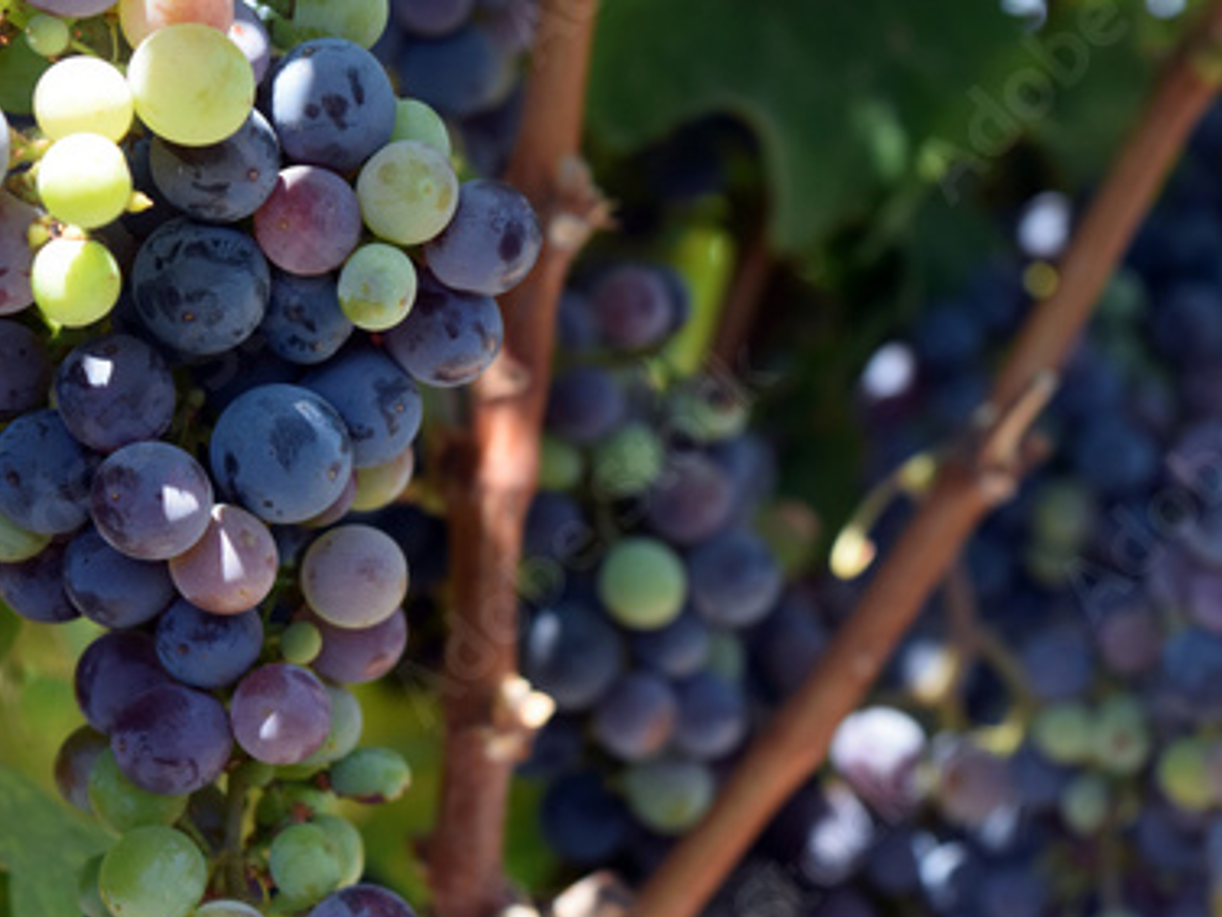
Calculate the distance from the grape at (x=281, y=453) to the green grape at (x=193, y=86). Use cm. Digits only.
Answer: 4.0
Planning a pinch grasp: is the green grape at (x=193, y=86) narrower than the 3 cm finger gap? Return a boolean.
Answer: true
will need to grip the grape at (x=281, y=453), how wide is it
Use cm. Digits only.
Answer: 1.4
